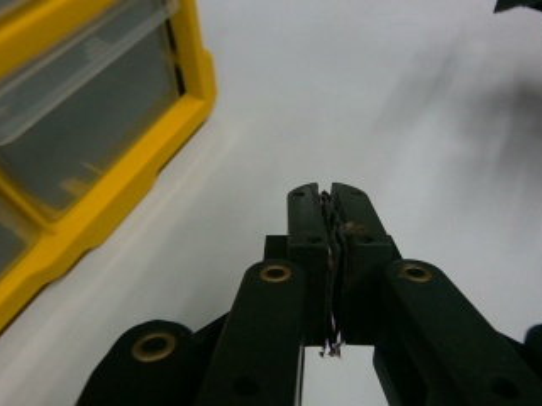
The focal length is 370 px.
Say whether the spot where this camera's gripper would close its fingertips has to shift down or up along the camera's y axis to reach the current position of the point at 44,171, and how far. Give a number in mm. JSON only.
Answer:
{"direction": "up", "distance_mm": 21}

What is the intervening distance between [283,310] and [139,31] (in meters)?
0.16

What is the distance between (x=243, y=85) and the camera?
0.29m

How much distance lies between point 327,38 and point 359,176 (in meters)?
0.15

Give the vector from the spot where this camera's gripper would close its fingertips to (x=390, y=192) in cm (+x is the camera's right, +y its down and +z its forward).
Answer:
(6.4, -1.4, 13.0)

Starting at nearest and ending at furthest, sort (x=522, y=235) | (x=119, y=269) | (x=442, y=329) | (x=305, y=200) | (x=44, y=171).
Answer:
(x=442, y=329) → (x=305, y=200) → (x=44, y=171) → (x=119, y=269) → (x=522, y=235)

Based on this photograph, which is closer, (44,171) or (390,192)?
(44,171)

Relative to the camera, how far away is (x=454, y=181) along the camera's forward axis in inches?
9.77

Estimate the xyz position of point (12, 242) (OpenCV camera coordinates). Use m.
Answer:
(-0.120, 0.019, 0.175)

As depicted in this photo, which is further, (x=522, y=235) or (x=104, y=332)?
(x=522, y=235)

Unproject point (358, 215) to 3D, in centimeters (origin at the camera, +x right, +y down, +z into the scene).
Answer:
(2.2, 0.3, 9.0)

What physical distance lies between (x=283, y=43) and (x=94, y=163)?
19.6cm

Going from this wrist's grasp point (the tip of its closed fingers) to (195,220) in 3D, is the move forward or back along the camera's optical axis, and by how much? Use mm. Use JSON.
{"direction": "forward", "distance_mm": 113}

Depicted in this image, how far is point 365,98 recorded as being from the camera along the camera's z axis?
0.28 metres

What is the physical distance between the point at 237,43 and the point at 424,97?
16.2 centimetres

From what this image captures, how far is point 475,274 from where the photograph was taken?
0.21 m

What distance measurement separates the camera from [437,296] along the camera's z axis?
0.07m

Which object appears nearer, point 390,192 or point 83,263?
point 83,263

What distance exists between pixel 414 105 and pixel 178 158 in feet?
0.60

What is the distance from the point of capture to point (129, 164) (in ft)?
0.71

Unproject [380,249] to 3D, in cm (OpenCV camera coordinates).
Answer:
(2.4, 1.0, 7.8)

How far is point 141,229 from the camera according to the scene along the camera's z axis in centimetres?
22.0

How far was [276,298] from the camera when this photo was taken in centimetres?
6.6

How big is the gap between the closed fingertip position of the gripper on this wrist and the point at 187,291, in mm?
117

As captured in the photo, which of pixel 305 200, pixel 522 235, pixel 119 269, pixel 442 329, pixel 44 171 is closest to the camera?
pixel 442 329

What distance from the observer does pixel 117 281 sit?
0.20 meters

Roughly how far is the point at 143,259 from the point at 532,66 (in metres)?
0.36
